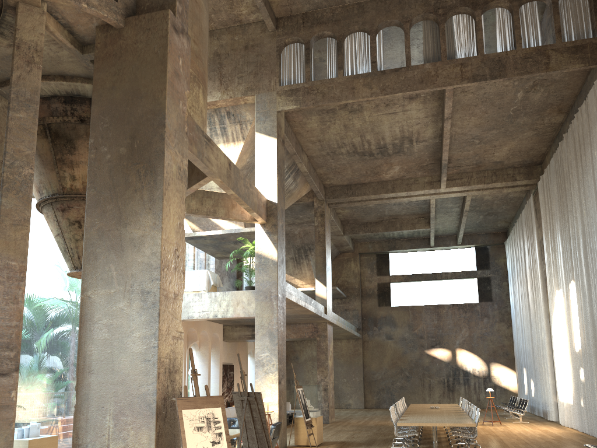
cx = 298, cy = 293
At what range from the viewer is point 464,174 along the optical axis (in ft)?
64.0

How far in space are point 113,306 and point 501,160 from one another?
16.3 meters

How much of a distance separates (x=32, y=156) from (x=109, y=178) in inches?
34.5

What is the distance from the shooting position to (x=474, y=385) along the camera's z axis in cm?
2712

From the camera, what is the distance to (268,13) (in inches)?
529

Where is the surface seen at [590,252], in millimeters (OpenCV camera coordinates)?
(7549, -1046, 13254)

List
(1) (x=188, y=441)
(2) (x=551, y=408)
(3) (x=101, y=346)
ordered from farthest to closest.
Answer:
1. (2) (x=551, y=408)
2. (3) (x=101, y=346)
3. (1) (x=188, y=441)

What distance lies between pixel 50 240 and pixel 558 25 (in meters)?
52.0

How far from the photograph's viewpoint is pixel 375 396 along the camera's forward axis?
92.9 feet

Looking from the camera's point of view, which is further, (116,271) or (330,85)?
(330,85)

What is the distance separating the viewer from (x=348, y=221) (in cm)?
2544

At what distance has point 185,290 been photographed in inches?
579

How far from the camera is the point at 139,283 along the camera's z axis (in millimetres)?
6127

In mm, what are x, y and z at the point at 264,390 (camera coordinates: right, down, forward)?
(-840, 2392, 12615)

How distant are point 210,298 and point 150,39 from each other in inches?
313

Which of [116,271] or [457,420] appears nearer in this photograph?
[116,271]

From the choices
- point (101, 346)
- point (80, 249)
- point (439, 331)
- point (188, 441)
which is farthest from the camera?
point (439, 331)

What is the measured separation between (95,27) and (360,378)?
23790 mm

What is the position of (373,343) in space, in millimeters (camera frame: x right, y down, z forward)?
(4207, 2838, 28775)

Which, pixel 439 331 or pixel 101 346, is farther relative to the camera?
pixel 439 331

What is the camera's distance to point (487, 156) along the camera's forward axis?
59.4ft

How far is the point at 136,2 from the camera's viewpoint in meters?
7.02

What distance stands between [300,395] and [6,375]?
311 inches
